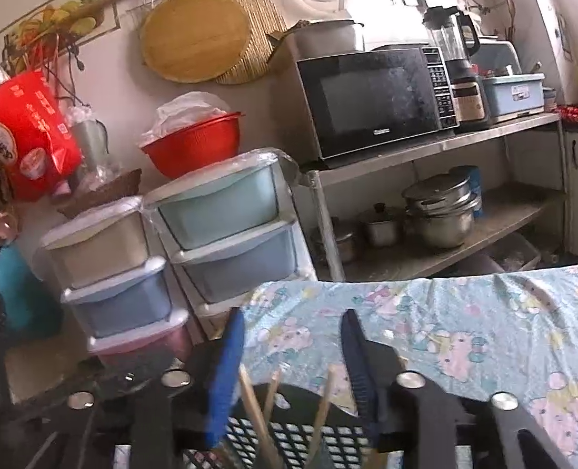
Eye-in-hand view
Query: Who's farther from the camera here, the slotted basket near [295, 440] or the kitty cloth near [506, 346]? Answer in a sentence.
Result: Given the slotted basket near [295, 440] and the kitty cloth near [506, 346], the farther one from the lens is the kitty cloth.
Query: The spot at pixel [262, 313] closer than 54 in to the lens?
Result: Yes
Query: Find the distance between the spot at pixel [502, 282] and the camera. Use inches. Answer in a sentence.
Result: From where the picture was taken, the spot at pixel [502, 282] is about 19 in away.
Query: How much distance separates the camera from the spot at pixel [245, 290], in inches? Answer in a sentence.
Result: The distance between the lens and the spot at pixel [245, 290] is 32 in.
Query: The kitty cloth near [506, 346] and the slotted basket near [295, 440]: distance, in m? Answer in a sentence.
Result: As the crow flies, the kitty cloth near [506, 346] to the slotted basket near [295, 440] is 0.31 m.
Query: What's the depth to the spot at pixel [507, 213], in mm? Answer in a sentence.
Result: In this image, the depth of the spot at pixel [507, 213] is roughly 1041 mm.
